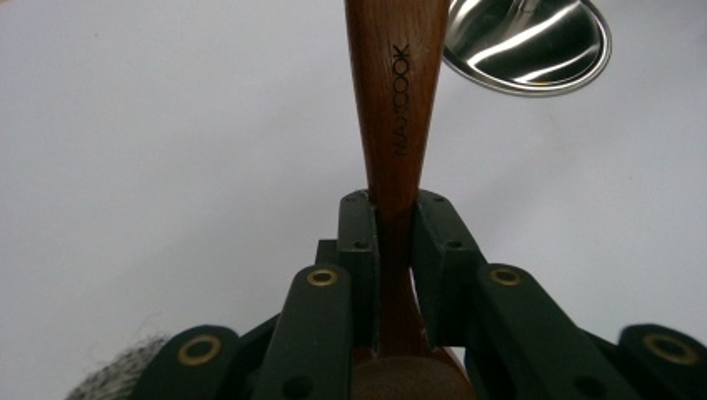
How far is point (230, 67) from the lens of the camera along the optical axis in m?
0.269

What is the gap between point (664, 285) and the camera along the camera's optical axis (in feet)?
0.657

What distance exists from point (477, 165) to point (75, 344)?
248 millimetres

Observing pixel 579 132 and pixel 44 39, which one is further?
pixel 44 39

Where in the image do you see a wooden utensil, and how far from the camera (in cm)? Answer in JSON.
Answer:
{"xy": [399, 92], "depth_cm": 7.6}

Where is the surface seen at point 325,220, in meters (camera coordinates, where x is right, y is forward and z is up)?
(-0.017, 0.216, -0.012)

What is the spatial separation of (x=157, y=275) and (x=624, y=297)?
10.19 inches

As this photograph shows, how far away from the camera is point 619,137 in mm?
244

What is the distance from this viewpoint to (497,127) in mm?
247

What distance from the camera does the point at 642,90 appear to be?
26.2 centimetres

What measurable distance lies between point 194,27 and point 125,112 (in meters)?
0.091

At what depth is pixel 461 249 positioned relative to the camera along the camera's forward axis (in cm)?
7.0

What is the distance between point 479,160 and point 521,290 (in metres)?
0.185

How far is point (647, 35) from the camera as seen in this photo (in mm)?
286

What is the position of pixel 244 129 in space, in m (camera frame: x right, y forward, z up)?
(-0.074, 0.245, 0.048)

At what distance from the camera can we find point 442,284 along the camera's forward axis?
7.2cm

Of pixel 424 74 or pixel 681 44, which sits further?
pixel 681 44

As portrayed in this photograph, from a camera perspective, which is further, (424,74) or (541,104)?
(541,104)
